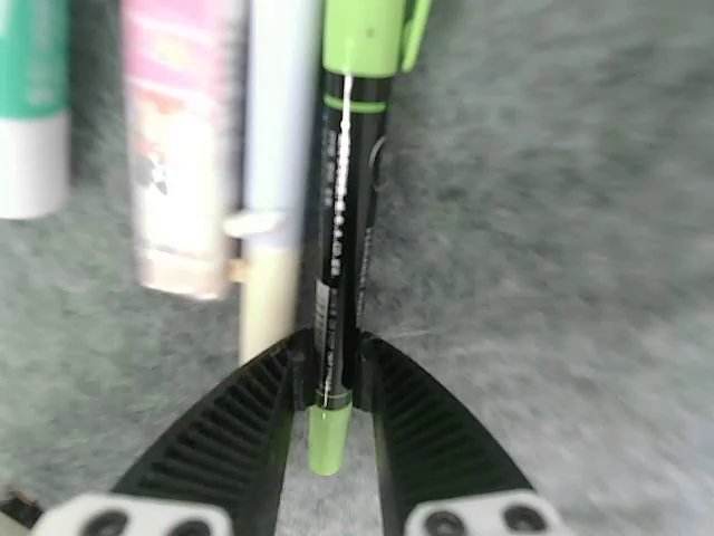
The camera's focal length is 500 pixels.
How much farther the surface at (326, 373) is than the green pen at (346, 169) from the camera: 29 millimeters.
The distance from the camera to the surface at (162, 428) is 152 millimeters.
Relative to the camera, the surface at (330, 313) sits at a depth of 108 millimeters.
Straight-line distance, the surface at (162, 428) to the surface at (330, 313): 80 millimeters.
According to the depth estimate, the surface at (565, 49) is 88 millimeters from the camera.
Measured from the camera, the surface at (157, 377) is 142 millimeters away.
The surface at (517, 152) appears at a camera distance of 99 millimeters.
